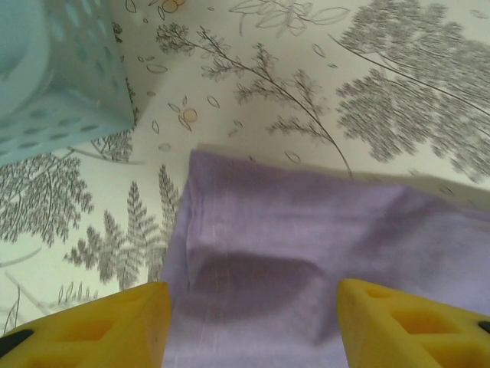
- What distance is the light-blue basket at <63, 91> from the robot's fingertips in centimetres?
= 8.6
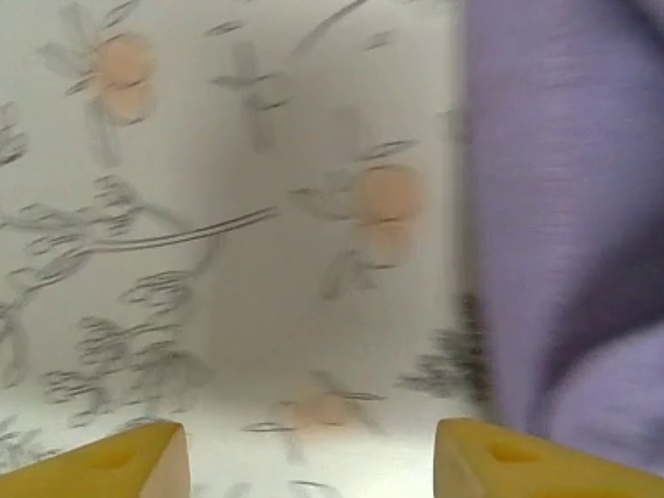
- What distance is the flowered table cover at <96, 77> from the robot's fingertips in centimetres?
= 8.3
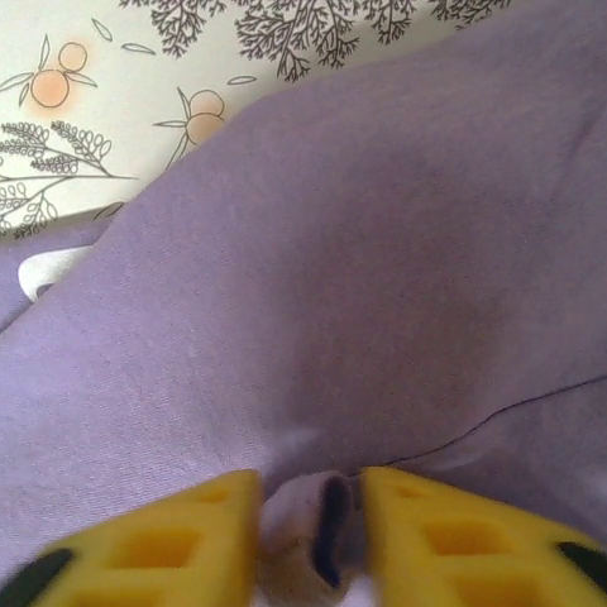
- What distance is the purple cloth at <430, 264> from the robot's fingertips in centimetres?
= 5.9
